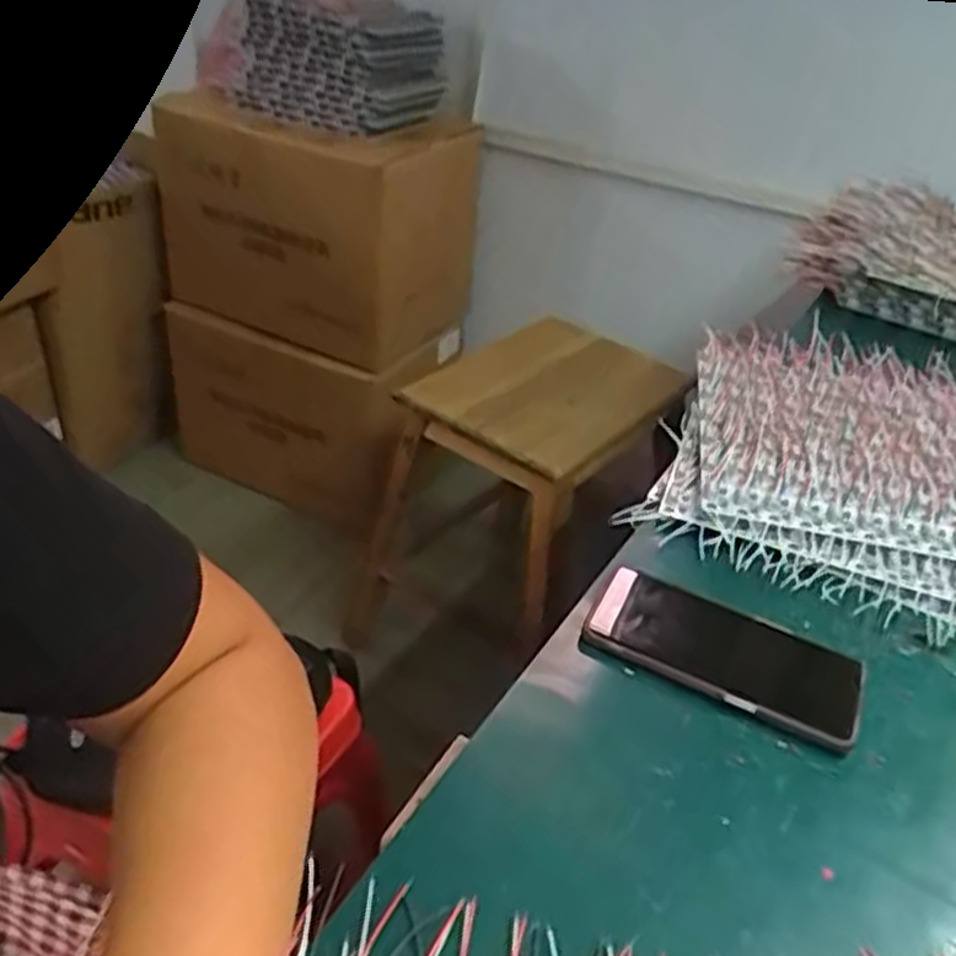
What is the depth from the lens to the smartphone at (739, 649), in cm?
54.5
